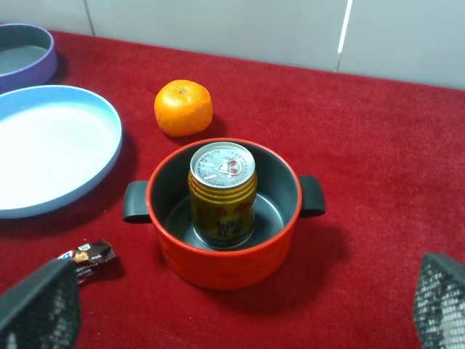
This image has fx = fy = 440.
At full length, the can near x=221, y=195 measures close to 4.0 in.
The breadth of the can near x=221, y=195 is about 2.4 in.
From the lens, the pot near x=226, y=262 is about 14.6 in away.
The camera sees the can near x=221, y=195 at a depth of 15.3 in.
